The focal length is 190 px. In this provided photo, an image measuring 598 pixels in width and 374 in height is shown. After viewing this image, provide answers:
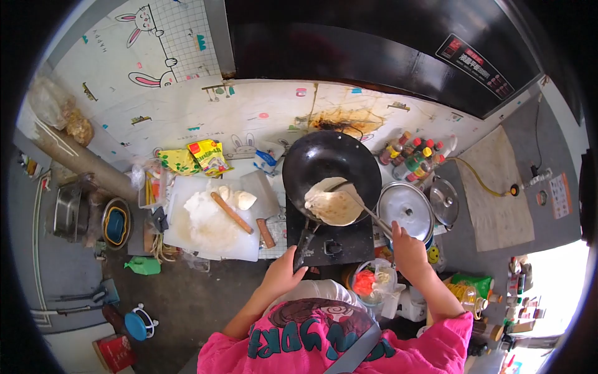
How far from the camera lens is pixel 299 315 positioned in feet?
0.909

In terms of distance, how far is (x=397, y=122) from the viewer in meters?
0.644

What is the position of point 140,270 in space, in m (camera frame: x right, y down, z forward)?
(-1.153, 0.523, 0.934)

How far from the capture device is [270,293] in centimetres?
37.5

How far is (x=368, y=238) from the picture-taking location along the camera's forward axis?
2.235 feet

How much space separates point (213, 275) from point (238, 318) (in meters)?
1.076

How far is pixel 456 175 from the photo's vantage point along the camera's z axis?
2.896 ft

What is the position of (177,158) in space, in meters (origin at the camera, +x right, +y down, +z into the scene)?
(-0.488, -0.152, 0.633)

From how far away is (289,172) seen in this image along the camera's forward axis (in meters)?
0.578

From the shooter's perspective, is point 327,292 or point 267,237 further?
point 267,237

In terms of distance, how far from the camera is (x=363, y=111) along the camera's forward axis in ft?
1.902

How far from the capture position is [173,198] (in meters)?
0.727

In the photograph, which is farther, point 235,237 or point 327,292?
point 235,237

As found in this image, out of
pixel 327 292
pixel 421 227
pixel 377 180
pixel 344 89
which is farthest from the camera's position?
pixel 421 227

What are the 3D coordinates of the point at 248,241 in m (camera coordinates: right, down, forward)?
(-0.201, 0.168, 0.699)

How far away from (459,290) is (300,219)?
79.2 cm

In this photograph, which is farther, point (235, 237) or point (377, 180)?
point (235, 237)

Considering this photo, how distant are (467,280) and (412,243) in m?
0.872

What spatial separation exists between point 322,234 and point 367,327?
43.8 centimetres

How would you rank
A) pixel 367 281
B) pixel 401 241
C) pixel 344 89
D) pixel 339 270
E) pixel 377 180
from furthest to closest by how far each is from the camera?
pixel 339 270, pixel 367 281, pixel 377 180, pixel 344 89, pixel 401 241

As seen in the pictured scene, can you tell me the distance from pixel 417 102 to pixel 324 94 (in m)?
0.336

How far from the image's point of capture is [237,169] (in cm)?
78.9

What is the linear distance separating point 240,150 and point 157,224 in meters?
0.494
